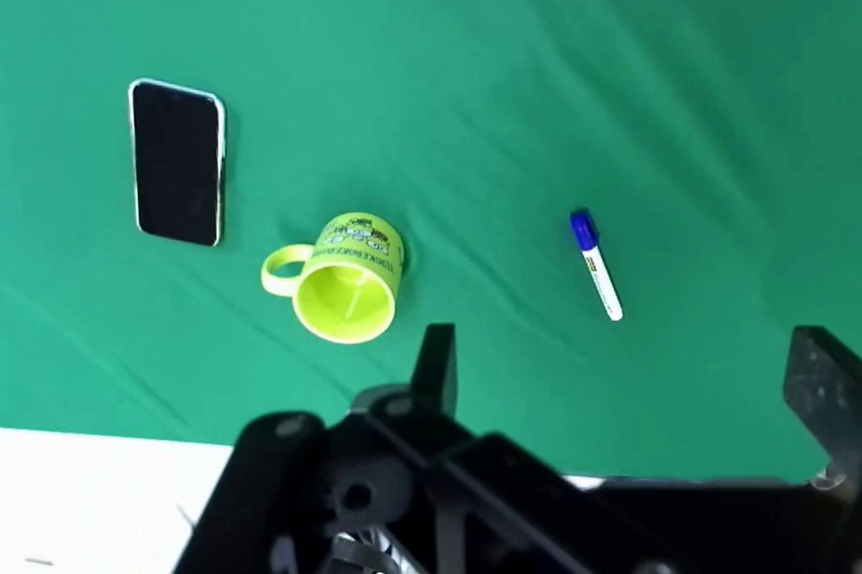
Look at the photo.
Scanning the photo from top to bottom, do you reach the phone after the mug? no
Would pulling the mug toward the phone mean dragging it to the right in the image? no
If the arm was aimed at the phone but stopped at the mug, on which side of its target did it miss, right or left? right
